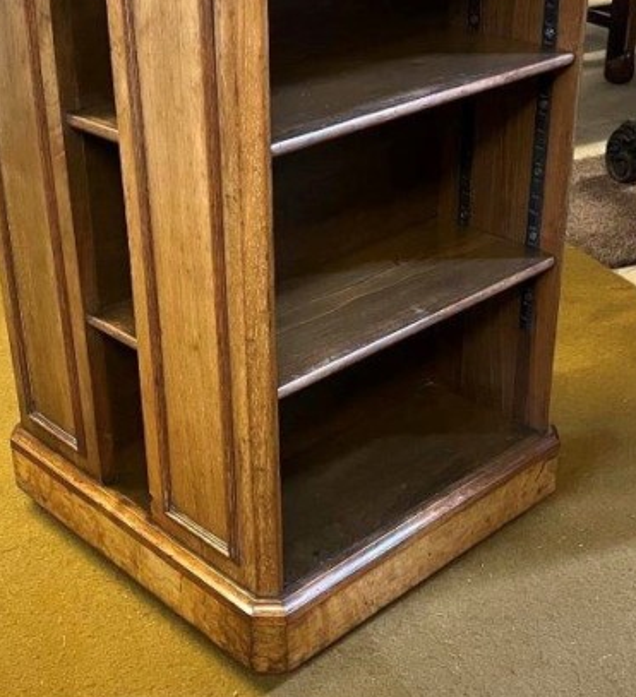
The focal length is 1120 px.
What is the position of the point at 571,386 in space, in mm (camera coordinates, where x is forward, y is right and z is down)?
(2291, 517, 77)

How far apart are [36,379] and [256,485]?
1.69ft

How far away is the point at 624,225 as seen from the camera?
296 centimetres

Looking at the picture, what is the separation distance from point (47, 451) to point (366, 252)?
617 millimetres

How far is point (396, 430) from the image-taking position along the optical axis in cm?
196

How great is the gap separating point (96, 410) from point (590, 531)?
2.75ft

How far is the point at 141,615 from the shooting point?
66.8 inches

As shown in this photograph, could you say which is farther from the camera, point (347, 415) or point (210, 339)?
point (347, 415)

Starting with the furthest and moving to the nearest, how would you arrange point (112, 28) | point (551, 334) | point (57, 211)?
point (551, 334) → point (57, 211) → point (112, 28)

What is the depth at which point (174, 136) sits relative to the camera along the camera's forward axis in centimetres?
130

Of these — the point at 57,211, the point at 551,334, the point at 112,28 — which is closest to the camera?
the point at 112,28

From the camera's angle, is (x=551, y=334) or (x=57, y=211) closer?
(x=57, y=211)

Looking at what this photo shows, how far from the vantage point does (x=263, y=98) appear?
1.21 metres

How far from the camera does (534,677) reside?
1.59 metres

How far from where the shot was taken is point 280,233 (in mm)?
1766

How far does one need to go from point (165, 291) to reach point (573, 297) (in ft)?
4.72

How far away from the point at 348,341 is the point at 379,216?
42 cm

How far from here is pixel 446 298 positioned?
165 centimetres

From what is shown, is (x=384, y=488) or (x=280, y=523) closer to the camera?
(x=280, y=523)

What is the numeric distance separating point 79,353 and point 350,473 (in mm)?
488

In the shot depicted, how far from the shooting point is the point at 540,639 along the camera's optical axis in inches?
65.3

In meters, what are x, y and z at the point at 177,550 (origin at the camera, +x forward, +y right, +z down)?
(1.63, -0.20, 0.29)

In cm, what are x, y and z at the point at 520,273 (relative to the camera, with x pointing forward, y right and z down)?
(172, 31, -12)
